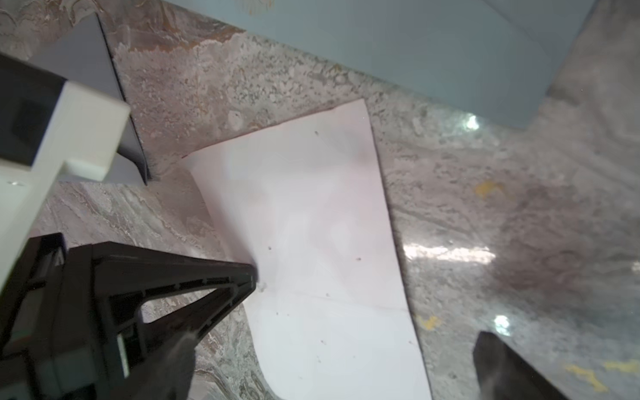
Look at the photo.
The spot at (484, 369) is how far from the camera? Report lengths in millimeters. Answer in JSON. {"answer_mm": 89}
How much distance lies between the spot at (531, 375) and the spot at (20, 101), point to point? Report lengths in millimeters. Answer in JSON. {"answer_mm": 167}
Between the spot at (67, 197) and the spot at (531, 375), which is nearer the lens? Answer in JSON. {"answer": "spot at (531, 375)"}
How distant is the spot at (67, 197) from the spot at (264, 65)? Report lengths in millimeters. Answer in JSON. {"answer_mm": 355}
